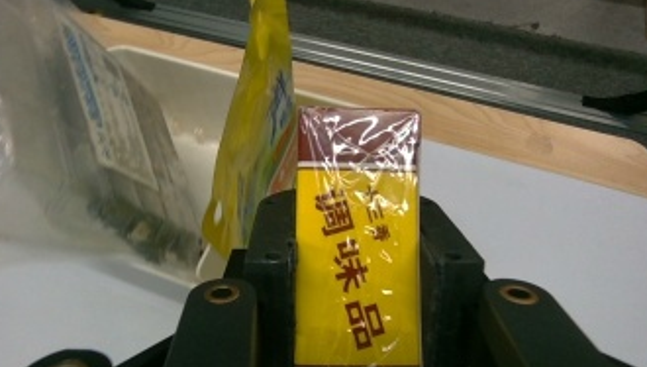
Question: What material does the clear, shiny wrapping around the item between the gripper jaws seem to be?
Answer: Plastic

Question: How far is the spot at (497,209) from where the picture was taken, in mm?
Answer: 351mm

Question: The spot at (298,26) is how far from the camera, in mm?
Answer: 1336mm

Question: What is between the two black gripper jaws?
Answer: A yellow and brown box

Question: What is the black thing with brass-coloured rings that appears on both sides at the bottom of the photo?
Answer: A robot gripper

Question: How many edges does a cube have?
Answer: Twelve

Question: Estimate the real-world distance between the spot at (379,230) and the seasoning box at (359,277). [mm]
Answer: 10mm

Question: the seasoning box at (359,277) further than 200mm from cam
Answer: No

